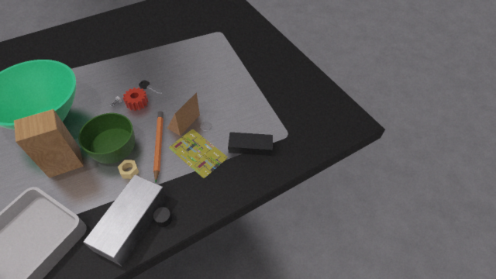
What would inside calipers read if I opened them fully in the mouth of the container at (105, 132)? 7.8 centimetres
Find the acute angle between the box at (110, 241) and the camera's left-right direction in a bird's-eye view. 66 degrees
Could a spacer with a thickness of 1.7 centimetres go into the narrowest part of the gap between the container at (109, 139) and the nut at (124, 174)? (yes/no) no
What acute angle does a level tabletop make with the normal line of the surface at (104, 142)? 90 degrees
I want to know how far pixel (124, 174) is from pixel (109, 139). 8.5 centimetres
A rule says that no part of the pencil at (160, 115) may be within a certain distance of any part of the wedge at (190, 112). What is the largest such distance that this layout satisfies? 0.8 centimetres
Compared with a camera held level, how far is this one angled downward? 54 degrees
